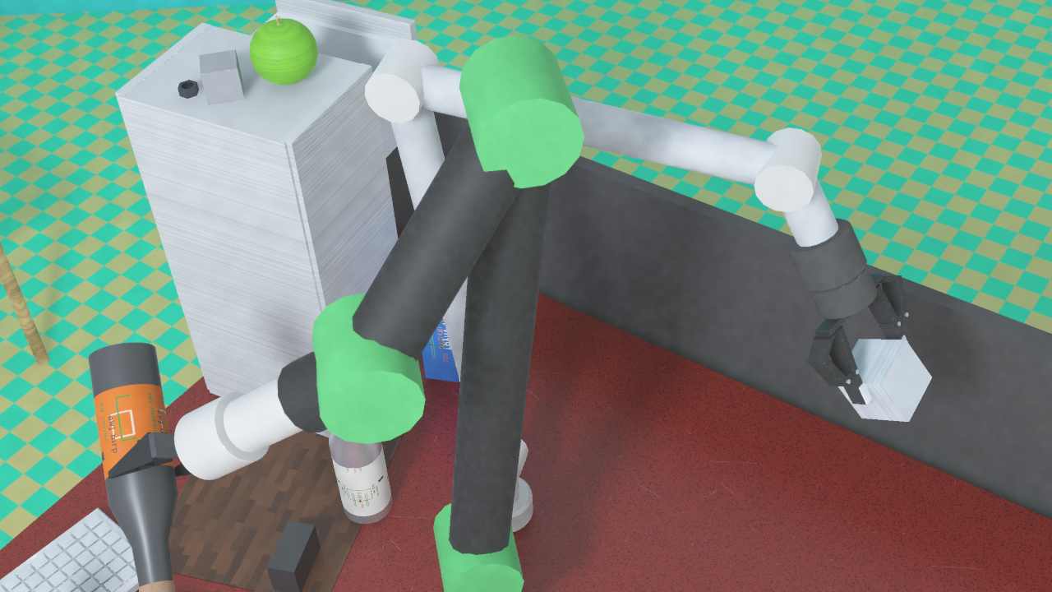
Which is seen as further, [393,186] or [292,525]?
[393,186]

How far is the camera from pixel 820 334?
48.47 inches

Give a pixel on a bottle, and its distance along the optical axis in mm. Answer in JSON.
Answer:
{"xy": [362, 479], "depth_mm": 1548}

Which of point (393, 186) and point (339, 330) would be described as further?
point (393, 186)

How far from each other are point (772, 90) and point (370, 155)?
2.258m

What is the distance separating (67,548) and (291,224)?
0.491 meters

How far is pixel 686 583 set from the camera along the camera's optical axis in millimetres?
1521

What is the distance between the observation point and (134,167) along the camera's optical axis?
136.71 inches

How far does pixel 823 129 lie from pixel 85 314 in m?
1.884

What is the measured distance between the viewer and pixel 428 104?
3.920 feet

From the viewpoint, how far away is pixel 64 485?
8.835ft

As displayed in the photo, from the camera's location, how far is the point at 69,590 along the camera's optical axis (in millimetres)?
1534

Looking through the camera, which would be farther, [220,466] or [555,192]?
[555,192]

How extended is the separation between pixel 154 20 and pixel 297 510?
275.4 centimetres

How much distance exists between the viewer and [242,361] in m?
1.688

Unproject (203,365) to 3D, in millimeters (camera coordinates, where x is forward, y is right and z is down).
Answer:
(1740, -422, 91)

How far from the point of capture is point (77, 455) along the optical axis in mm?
2749

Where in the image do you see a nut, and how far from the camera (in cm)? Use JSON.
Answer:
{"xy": [188, 89], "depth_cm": 143.9}

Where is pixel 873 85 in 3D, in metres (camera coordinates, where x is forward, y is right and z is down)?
(3.573, 0.932, -0.564)
